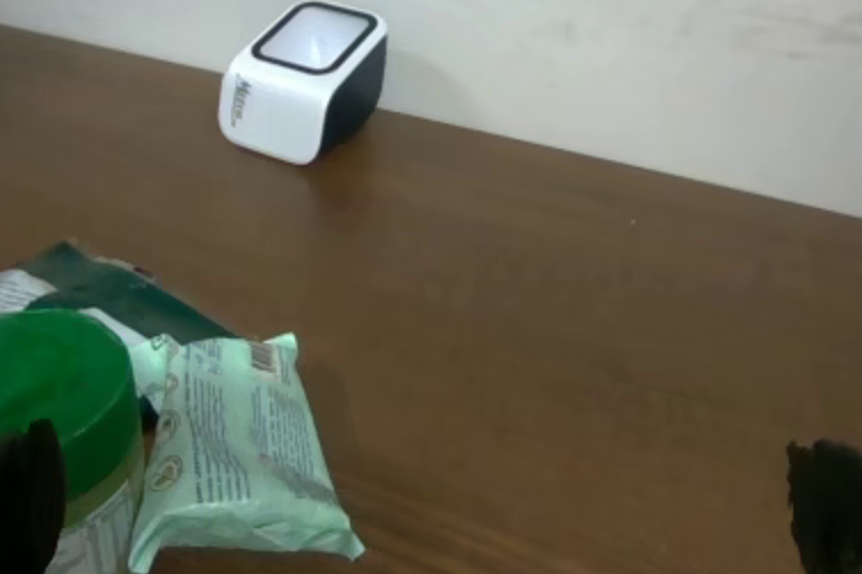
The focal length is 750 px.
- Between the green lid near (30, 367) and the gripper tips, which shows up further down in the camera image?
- the gripper tips
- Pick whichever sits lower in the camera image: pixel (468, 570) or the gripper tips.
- pixel (468, 570)
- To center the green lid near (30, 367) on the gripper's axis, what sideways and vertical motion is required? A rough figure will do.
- 12 cm left, then 7 cm down
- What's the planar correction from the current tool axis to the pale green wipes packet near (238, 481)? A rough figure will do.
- 6 cm left, then 12 cm down
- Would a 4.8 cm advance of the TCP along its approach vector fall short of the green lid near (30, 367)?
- yes
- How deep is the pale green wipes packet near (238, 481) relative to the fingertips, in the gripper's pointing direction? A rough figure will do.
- approximately 12 cm
